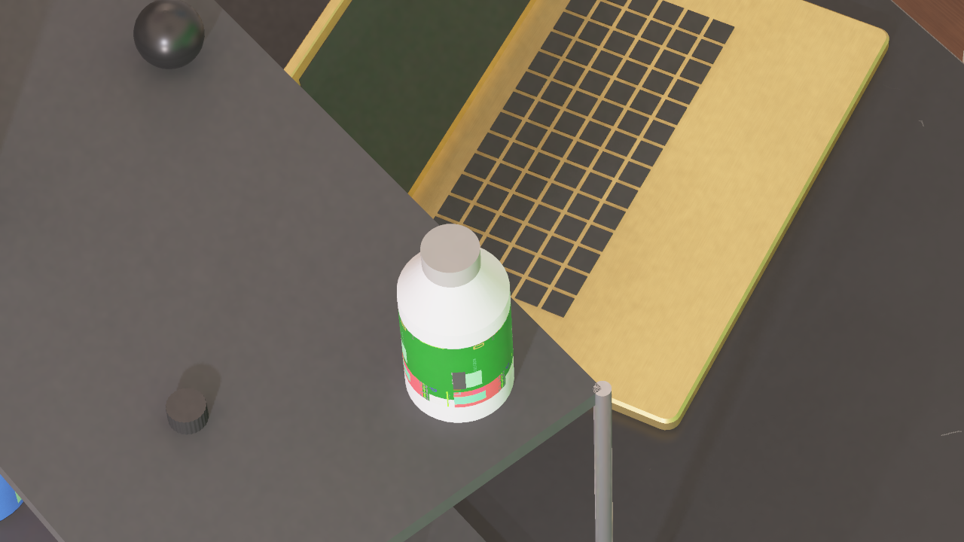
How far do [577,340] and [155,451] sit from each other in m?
0.467

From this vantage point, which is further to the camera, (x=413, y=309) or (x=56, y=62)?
(x=56, y=62)

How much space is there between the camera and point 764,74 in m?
2.326

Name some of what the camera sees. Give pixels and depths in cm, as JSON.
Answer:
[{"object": "laptop", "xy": [604, 153], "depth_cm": 229.2}, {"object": "bottle", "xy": [456, 327], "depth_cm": 174.2}]

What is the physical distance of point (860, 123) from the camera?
2315mm

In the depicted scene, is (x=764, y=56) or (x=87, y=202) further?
(x=764, y=56)

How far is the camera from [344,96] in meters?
2.143

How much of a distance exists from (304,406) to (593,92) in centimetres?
56.2

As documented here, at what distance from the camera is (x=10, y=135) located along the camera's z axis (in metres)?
1.928

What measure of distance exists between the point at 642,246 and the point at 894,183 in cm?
17.7

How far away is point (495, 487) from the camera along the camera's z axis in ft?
7.102

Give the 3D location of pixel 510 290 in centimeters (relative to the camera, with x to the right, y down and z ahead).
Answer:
(1.9, 1.2, 223.3)

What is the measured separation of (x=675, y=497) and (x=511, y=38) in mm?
371

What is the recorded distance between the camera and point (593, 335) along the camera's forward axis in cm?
221.2

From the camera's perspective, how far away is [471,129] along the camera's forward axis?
230.9 cm

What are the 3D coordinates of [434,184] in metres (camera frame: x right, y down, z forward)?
(-0.031, -0.057, 2.284)

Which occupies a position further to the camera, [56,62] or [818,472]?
[818,472]

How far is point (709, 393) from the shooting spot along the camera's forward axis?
7.213ft
